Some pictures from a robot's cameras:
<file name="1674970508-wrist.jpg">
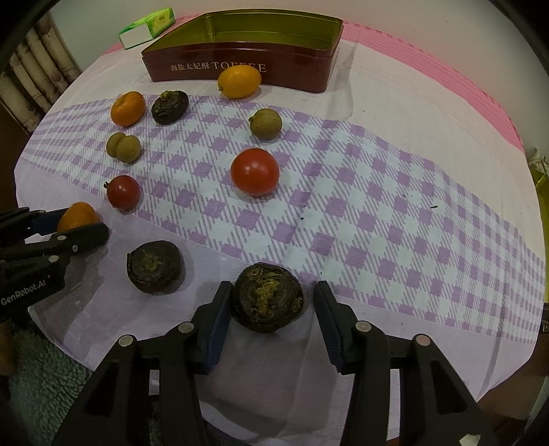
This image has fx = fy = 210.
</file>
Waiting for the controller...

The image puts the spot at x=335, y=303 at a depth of 9.2 centimetres.
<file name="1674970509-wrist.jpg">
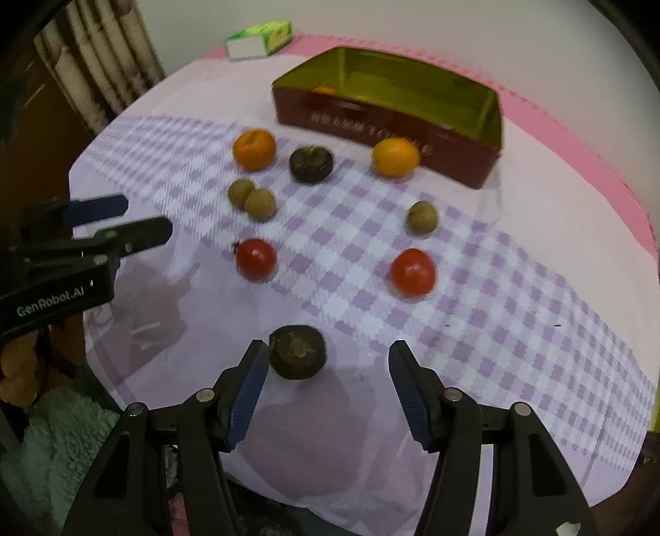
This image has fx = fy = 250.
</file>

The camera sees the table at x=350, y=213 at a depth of 19.1 centimetres.
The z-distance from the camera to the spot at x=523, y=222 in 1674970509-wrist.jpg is 18.4 centimetres.
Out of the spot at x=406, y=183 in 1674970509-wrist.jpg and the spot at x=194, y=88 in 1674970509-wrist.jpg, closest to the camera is the spot at x=406, y=183 in 1674970509-wrist.jpg.
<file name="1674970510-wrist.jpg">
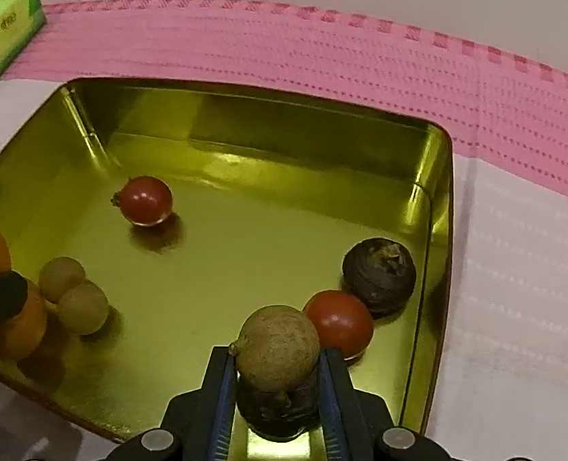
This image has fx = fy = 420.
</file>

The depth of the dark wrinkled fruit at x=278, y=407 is 14.3 centimetres.
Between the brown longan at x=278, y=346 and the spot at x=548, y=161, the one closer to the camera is the brown longan at x=278, y=346.
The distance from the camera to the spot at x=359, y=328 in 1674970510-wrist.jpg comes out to 15.9 centimetres.
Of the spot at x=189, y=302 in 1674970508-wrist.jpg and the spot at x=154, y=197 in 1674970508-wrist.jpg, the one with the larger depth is the spot at x=154, y=197 in 1674970508-wrist.jpg.
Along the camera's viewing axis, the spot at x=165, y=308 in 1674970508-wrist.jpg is 12.2 centimetres out.
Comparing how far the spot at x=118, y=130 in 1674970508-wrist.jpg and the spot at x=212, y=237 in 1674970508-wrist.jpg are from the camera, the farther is the spot at x=118, y=130 in 1674970508-wrist.jpg.
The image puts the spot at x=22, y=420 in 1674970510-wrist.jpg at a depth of 16.0 centimetres.
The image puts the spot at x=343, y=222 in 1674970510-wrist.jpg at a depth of 22.1 centimetres.
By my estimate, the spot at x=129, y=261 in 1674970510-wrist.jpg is 21.2 centimetres from the camera.
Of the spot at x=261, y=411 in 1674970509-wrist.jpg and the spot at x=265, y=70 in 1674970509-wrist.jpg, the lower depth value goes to the spot at x=261, y=411 in 1674970509-wrist.jpg.
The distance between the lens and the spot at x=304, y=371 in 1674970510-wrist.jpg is 11.1 centimetres.
